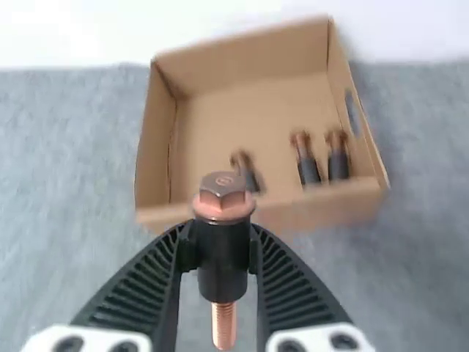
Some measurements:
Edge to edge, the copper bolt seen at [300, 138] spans 2 cm.
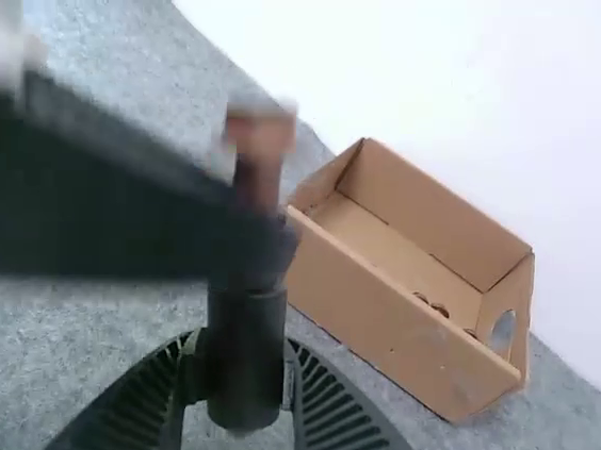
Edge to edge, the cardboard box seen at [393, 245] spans 20 cm.
